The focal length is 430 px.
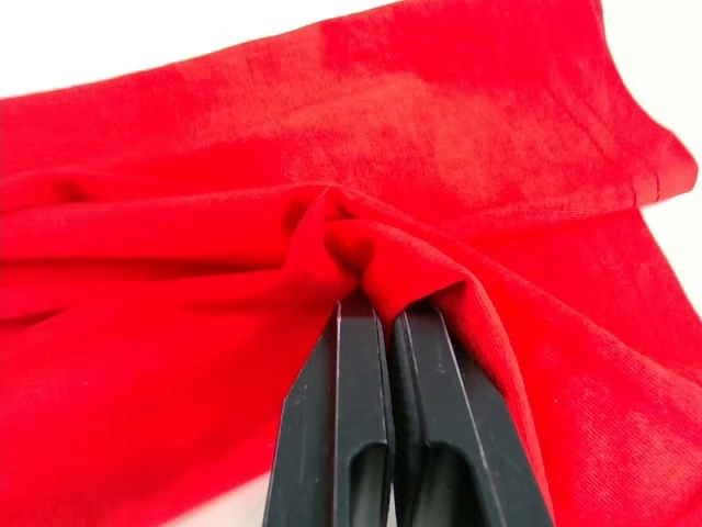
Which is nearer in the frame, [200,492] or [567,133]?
[200,492]

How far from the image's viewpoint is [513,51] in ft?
0.48

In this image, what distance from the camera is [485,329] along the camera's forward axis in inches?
2.69

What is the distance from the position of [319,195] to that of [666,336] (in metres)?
0.10

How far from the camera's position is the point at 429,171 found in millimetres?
126

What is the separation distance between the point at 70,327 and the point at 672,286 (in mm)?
156

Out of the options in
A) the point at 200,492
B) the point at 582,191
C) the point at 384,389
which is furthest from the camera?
the point at 582,191

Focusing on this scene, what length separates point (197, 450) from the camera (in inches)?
3.60

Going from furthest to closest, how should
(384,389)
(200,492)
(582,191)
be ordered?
(582,191), (200,492), (384,389)

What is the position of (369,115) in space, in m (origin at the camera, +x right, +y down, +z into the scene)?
(0.005, -0.044, 0.134)

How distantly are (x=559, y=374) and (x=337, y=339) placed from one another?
0.162 feet

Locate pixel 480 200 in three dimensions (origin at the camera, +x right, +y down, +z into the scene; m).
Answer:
(0.036, -0.017, 0.121)

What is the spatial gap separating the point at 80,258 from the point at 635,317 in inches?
5.53

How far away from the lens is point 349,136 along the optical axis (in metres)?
0.13

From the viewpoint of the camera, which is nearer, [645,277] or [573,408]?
[573,408]

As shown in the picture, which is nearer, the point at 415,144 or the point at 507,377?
the point at 507,377

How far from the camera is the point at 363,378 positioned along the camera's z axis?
6.3 cm

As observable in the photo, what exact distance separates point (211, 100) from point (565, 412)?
12.7cm

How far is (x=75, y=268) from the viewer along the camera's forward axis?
0.330 feet

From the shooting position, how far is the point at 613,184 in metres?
0.13

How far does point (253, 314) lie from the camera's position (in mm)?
96

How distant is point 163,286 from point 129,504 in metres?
0.05

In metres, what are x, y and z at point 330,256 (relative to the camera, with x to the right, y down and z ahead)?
(-0.004, -0.001, 0.086)
